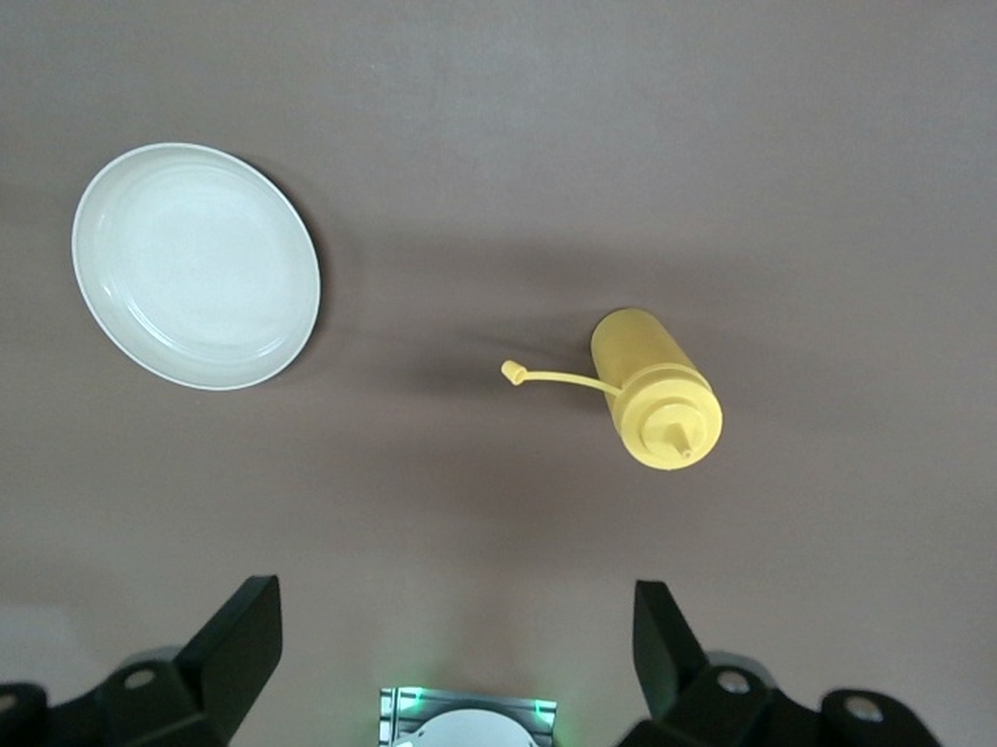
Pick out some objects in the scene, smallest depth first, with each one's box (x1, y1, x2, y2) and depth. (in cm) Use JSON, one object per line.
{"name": "yellow squeeze bottle", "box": [502, 308, 723, 470], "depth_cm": 35.2}
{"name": "white plate", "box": [73, 143, 319, 389], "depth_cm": 49.7}

